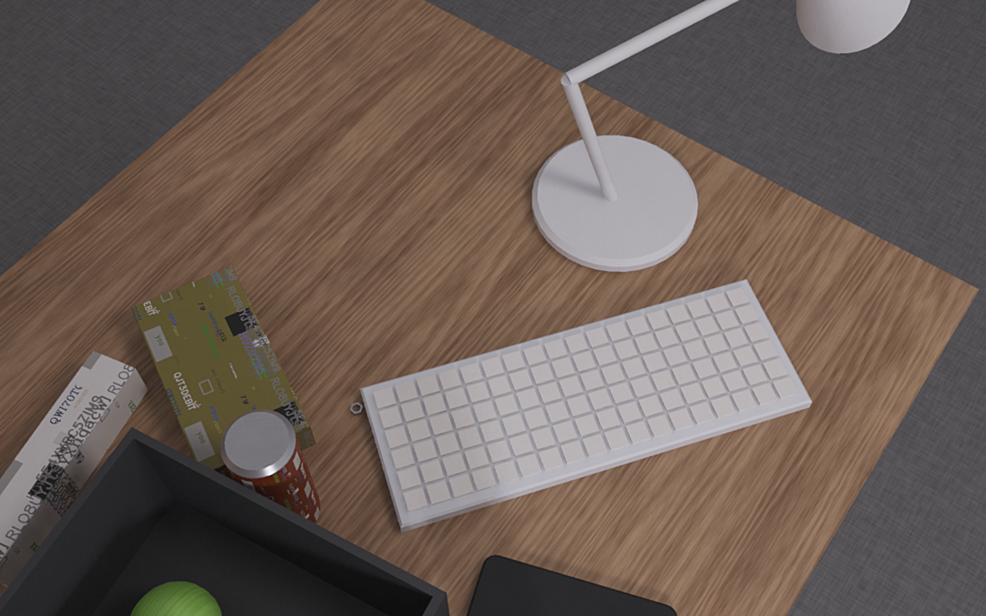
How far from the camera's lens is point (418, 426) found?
900 millimetres

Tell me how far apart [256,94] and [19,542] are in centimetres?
50.4

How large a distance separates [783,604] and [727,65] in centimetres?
173.2

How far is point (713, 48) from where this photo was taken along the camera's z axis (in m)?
2.397

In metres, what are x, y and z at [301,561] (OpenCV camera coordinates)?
(-0.146, 0.194, 0.832)

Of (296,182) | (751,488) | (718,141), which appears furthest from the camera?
(718,141)

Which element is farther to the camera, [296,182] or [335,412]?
[296,182]

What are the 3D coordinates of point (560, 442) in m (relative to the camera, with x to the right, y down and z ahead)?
(0.055, 0.110, 0.892)

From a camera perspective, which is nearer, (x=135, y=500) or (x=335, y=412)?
(x=135, y=500)

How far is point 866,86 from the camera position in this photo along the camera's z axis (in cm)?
233.6

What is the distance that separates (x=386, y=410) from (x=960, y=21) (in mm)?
2040

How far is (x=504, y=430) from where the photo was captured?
901mm

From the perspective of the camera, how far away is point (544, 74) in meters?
1.131

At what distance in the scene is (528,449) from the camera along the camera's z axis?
2.916 feet

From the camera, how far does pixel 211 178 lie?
1.060m

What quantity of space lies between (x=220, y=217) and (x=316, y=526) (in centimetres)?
39.7

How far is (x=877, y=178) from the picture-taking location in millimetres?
2205
